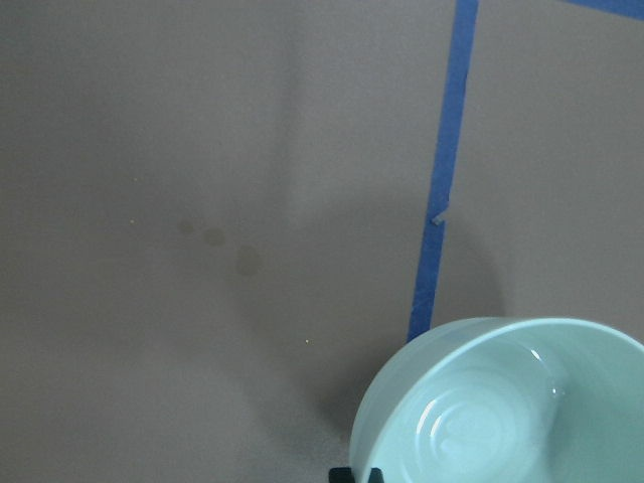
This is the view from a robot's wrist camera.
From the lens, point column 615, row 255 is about 8.6 in away.
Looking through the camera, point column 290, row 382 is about 7.7 in away.
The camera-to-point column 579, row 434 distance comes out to 7.6 in.
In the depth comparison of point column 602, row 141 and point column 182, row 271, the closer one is point column 182, row 271.
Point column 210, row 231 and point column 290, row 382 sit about 2.8 in from each other.
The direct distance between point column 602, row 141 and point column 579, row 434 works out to 5.0 in.
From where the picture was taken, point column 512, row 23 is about 7.6 in away.
